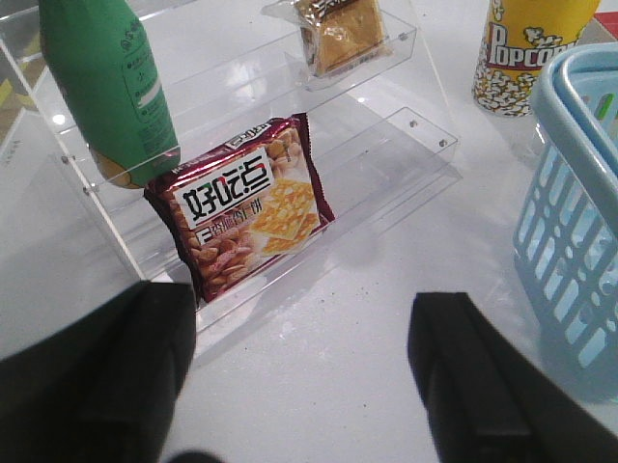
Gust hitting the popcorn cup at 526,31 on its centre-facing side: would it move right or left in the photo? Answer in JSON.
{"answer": "right"}
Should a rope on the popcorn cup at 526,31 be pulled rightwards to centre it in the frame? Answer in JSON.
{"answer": "no"}
